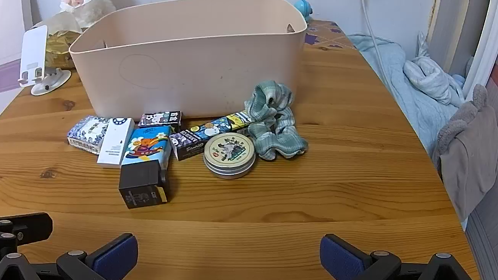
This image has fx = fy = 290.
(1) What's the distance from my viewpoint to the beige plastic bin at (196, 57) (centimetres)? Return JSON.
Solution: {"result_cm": 28.6}
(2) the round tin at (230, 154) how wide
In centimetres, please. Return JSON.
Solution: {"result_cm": 5.2}
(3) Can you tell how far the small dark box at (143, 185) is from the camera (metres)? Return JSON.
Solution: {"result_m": 0.248}
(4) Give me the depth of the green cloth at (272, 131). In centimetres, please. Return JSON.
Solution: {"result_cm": 32.1}
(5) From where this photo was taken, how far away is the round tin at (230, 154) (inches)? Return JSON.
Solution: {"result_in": 11.3}
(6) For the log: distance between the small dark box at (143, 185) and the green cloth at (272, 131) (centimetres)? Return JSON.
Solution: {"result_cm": 15.6}
